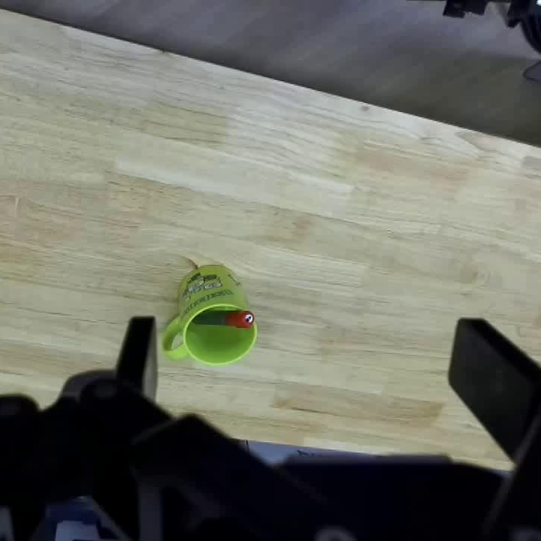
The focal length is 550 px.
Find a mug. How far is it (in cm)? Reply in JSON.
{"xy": [216, 344], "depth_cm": 66.7}
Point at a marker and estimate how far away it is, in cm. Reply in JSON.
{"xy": [229, 318], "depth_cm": 62.6}
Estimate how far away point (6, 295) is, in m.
0.690
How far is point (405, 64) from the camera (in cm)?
133.8
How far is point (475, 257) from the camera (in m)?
0.721
